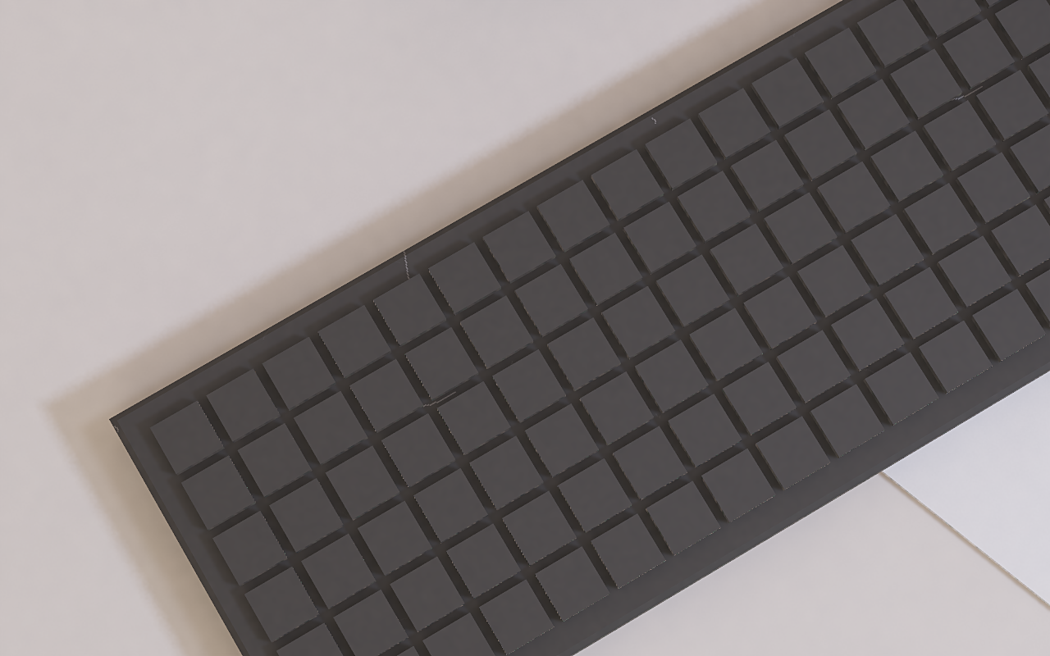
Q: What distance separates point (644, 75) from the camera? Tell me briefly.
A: Maybe 29 inches.
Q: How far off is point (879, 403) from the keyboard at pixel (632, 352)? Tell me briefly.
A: I get 3 inches.
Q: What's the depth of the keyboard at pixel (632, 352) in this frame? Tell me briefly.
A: It's roughly 27 inches from the lens.
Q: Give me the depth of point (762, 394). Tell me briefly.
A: That's 27 inches.
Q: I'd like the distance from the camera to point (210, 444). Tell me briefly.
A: Estimated at 27 inches.
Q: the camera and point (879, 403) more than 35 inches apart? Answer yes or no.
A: no
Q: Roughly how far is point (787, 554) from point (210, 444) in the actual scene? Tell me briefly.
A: Around 7 inches.
